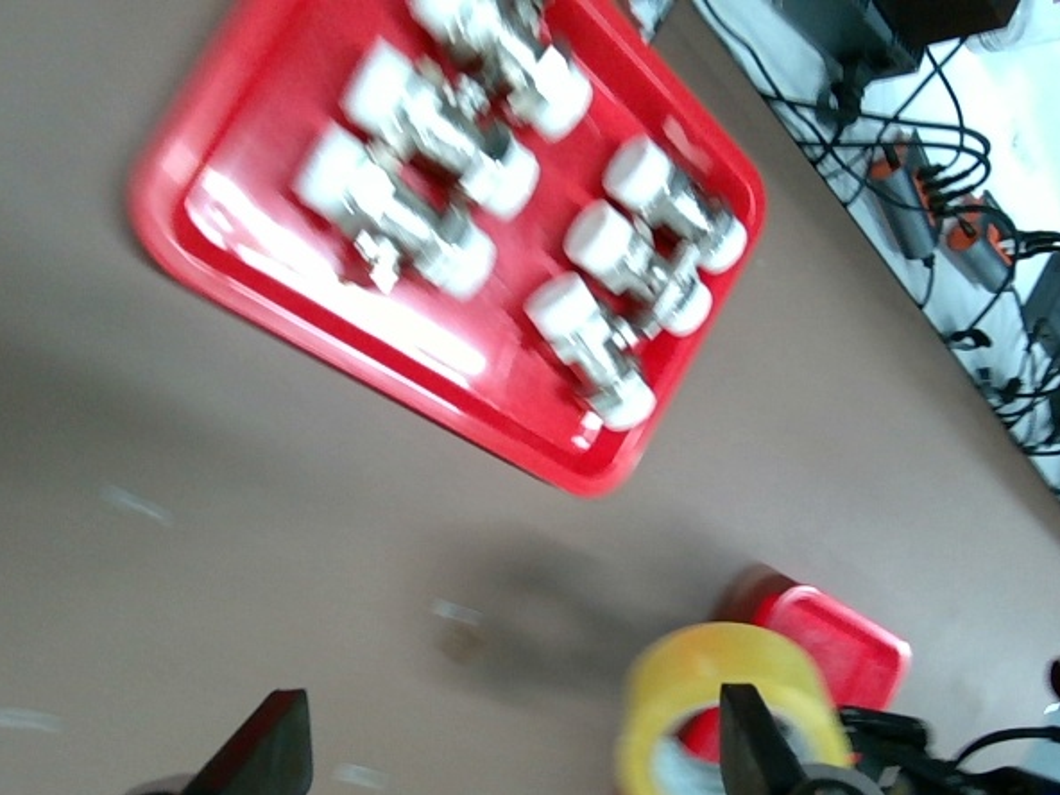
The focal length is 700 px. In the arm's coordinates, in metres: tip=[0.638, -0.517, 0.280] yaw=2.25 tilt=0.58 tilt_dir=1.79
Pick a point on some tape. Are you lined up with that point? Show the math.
Tape: pixel (670, 788)
Spot straight below the gripper: (291, 409)
Error right in the picture ~ 0.134 m
Error up in the picture ~ -0.188 m
Picture right, in the arm's axes = (cos(yaw), sin(yaw)) = (cos(2.25), sin(2.25)) = (-0.628, 0.778)
Picture up, in the arm's axes = (-sin(yaw), cos(yaw)) = (-0.778, -0.628)
Move = error right * picture right + error up * picture up = 0.134 * (-0.628, 0.778) + (-0.188) * (-0.778, -0.628) = (0.062, 0.222) m
Goal = tip + move = (0.638, -0.517) + (0.062, 0.222) = (0.700, -0.295) m
Distance to move = sqrt(0.062**2 + 0.222**2) = 0.230 m
Lined up (within 0.02 m)? 0.230 >= 0.02, so no
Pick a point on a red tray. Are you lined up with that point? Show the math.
Red tray: pixel (217, 213)
Spot straight below the gripper: (291, 409)
Error right in the picture ~ -0.022 m
Error up in the picture ~ 0.109 m
Picture right, in the arm's axes = (cos(yaw), sin(yaw)) = (cos(2.25), sin(2.25)) = (-0.628, 0.778)
Picture up, in the arm's axes = (-sin(yaw), cos(yaw)) = (-0.778, -0.628)
Move = error right * picture right + error up * picture up = -0.022 * (-0.628, 0.778) + 0.109 * (-0.778, -0.628) = (-0.071, -0.086) m
Goal = tip + move = (0.638, -0.517) + (-0.071, -0.086) = (0.567, -0.603) m
Distance to move = sqrt((-0.071)**2 + (-0.086)**2) = 0.112 m
Lined up (within 0.02 m)? 0.112 >= 0.02, so no
